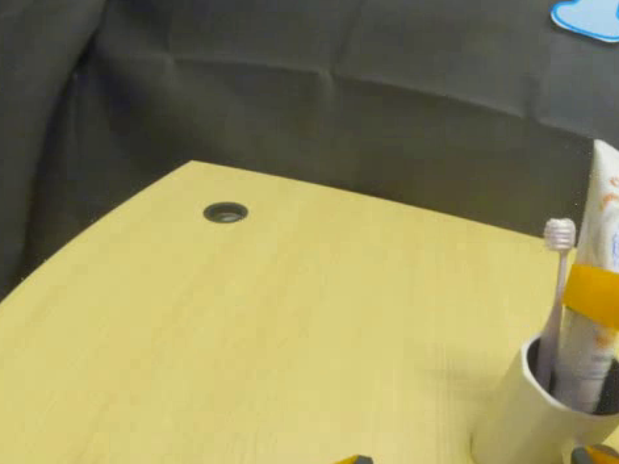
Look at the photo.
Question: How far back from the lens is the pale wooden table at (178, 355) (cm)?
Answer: Around 31.8 centimeters

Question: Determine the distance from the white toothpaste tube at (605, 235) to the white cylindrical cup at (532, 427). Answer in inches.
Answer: Around 5.1 inches

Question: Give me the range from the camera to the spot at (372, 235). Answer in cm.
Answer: Around 53.9 centimeters

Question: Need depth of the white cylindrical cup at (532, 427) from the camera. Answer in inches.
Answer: Around 7.2 inches

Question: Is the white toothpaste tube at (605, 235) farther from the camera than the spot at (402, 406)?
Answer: No

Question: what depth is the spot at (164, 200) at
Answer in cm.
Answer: Around 57.7 centimeters

